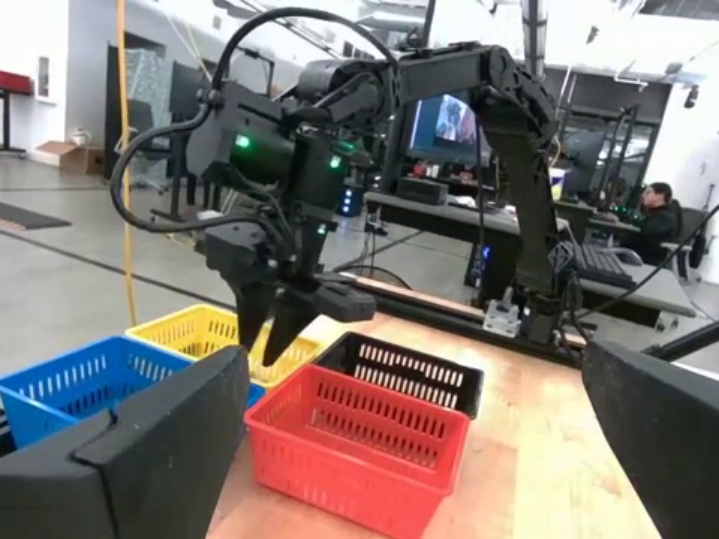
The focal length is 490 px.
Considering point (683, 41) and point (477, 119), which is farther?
point (683, 41)

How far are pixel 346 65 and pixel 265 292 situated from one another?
0.203 meters

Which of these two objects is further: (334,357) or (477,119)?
(477,119)

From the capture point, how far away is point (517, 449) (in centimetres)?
46.4

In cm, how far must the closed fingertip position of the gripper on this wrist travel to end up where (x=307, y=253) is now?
31.3

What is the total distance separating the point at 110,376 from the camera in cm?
41.3

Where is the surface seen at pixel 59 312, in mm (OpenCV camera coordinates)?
(-1450, 208, 2348)

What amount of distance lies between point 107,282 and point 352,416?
109.95 inches

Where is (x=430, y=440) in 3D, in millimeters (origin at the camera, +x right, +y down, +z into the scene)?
(60, 144, 404)

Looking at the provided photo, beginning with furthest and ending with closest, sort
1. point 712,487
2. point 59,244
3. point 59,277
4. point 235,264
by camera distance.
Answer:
point 59,244
point 59,277
point 235,264
point 712,487

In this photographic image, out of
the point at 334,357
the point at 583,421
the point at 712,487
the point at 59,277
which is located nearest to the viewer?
the point at 712,487

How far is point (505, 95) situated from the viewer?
0.514 m

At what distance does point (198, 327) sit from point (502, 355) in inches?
16.90

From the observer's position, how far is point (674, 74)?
4.143m

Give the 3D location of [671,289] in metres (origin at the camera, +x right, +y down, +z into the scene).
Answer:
(0.693, 0.045, 1.057)

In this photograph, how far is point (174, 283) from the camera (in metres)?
2.949

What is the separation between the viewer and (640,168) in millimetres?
4354

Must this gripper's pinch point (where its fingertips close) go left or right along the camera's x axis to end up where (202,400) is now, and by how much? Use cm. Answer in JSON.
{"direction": "left", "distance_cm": 3.9}

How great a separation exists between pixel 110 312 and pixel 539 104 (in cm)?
243.4

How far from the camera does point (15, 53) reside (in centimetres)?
476.9

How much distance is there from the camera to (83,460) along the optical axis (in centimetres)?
6.0

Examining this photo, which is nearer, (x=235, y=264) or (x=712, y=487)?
(x=712, y=487)

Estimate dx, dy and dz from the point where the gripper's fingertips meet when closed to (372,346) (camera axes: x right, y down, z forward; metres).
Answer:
(0.002, 0.064, 0.419)

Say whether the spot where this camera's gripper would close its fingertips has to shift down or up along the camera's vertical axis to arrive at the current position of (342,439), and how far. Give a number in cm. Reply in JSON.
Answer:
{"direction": "down", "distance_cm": 12.8}

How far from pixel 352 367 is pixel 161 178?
5.149m

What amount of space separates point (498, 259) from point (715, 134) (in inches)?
171.92

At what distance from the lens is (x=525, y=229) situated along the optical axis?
2.198ft
